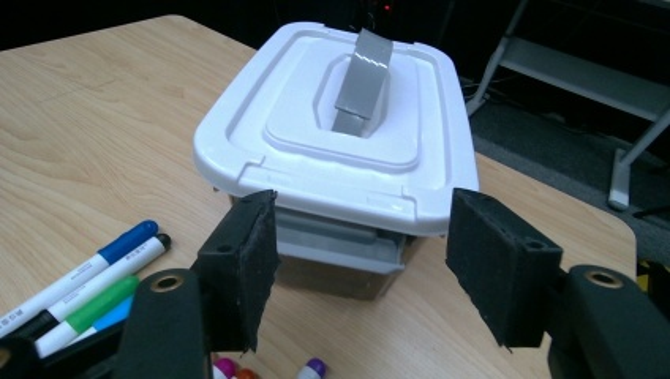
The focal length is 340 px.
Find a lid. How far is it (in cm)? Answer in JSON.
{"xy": [373, 177], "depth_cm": 20.6}
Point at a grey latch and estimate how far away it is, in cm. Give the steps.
Position in the image: (365, 75)
Edges: (345, 78), (379, 90)
Size in pixels = √((379 − 345)² + (90 − 78)²) = 36 px
Physical size ≈ 2.4 cm
Depth = focal length × physical size / size in pixels = 340 × 2.4 / 36 = 22.7 cm
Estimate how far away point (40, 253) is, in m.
0.272
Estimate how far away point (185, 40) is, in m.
0.577
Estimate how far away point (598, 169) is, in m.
1.630
